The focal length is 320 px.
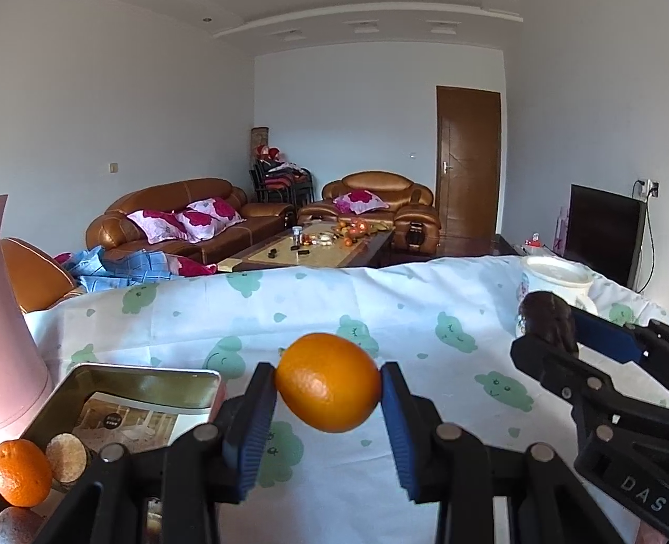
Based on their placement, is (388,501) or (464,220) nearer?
(388,501)

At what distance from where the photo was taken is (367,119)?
13.007 ft

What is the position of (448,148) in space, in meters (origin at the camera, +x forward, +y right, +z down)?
(3.858, 1.517, -1.647)

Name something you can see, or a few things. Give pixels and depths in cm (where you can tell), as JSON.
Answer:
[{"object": "dark brown fruit", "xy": [11, 530]}, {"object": "tablecloth", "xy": [337, 498], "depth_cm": 16.9}, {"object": "open tin", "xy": [150, 399], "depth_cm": 23.3}, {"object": "dark TV", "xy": [604, 236]}]

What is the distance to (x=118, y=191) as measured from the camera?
7.570 ft

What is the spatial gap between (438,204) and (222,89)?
127.87 inches

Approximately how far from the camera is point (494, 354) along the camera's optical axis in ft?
1.048

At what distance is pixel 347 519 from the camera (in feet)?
0.502

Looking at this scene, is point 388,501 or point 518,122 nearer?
point 388,501

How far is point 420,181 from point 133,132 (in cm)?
343.7

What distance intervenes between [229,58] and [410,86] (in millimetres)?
2452

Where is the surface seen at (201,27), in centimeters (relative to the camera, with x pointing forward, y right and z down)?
(278.1, -156.0, -298.6)

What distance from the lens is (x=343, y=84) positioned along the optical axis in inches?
152.68

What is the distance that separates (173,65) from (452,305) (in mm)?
3702

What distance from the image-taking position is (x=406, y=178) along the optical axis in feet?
12.607

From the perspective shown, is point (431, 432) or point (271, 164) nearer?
point (431, 432)

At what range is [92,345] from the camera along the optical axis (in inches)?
11.12

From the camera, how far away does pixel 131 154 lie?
2.385 m
